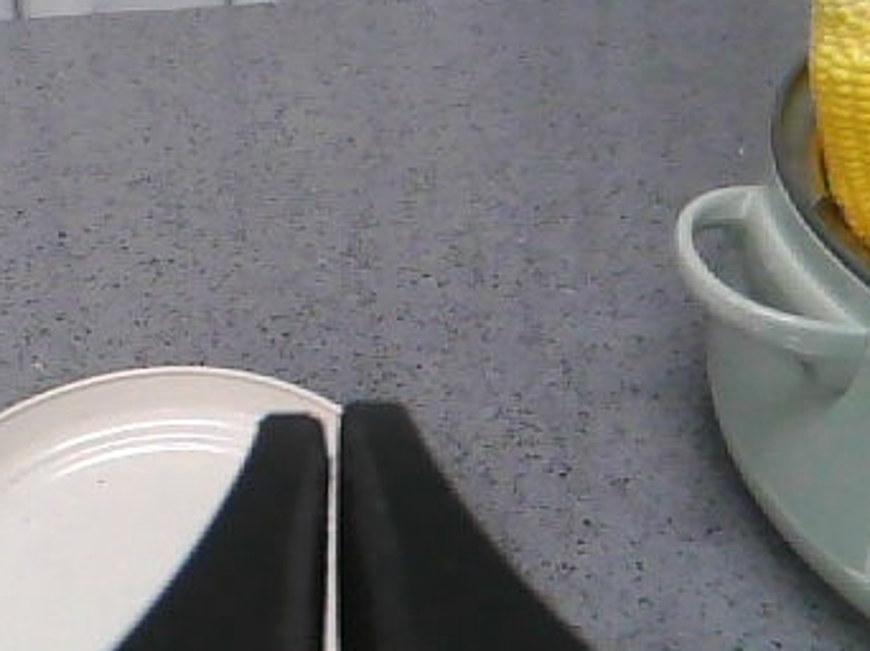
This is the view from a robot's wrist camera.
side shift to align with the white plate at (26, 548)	left by 10 centimeters
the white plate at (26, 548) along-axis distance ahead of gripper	26 centimeters
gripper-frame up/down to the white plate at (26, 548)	down by 21 centimeters
